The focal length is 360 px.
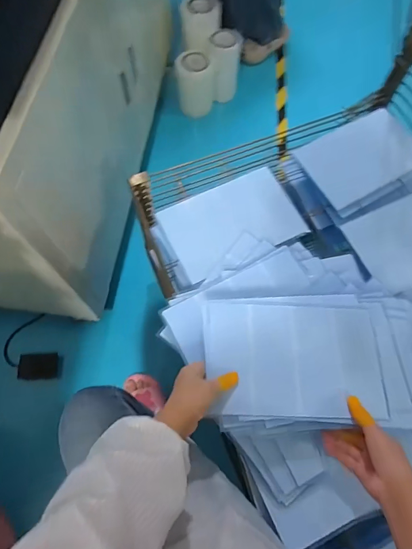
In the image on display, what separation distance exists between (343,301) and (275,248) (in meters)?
0.163

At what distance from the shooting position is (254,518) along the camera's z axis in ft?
1.652

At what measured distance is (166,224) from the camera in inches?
28.00

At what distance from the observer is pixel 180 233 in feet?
2.310

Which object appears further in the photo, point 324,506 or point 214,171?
point 214,171

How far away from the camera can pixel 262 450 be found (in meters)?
0.547

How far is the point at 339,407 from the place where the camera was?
1.732ft

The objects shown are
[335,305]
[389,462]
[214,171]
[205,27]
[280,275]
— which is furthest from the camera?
[205,27]

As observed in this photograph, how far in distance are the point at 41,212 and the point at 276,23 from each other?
1.556 m

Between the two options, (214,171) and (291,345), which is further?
(214,171)

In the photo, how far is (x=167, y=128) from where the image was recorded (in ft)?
4.683

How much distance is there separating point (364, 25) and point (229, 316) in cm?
125.8

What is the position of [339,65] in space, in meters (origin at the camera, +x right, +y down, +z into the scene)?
(0.513, -0.801, 1.368)

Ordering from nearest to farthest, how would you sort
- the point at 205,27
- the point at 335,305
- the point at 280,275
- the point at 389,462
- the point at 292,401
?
the point at 389,462, the point at 292,401, the point at 335,305, the point at 280,275, the point at 205,27

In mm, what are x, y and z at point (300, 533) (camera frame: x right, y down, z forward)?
(139, 379, 523)

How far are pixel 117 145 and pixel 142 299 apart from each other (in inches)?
18.34

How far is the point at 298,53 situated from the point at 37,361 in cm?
158.9

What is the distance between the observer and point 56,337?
3.527 feet

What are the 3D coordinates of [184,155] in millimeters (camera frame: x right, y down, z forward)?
(-81, -460, 1381)

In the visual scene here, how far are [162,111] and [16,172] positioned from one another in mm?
1073

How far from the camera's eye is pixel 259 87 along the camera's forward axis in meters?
1.529

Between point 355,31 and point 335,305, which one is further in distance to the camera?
point 355,31

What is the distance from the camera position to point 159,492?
1.100ft
